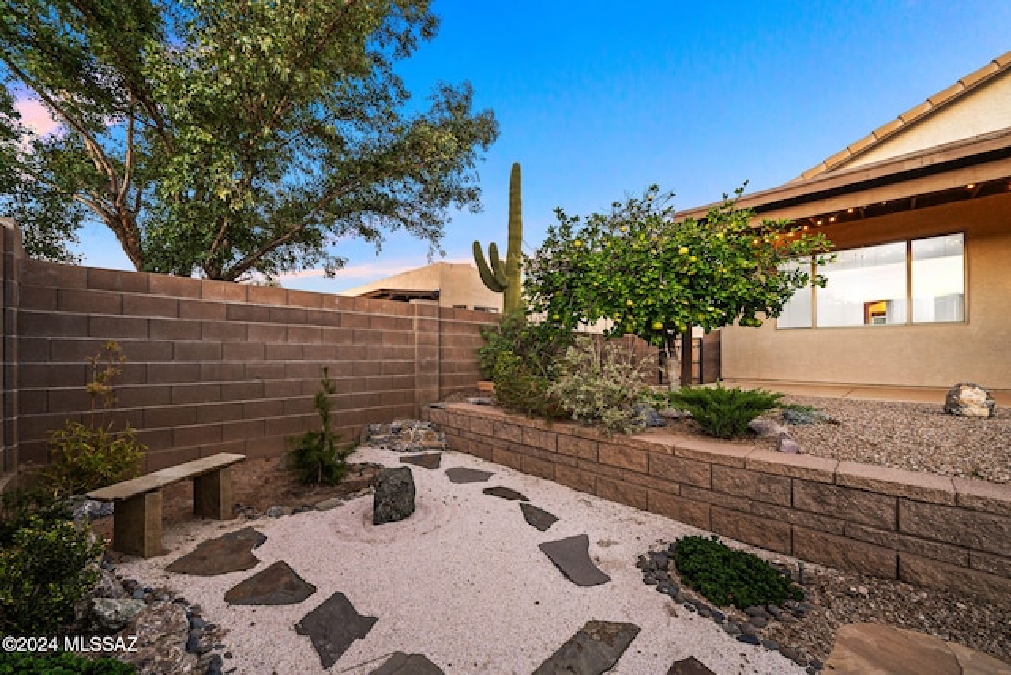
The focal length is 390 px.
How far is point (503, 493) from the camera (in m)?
3.392
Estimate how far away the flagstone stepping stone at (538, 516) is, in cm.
294.9
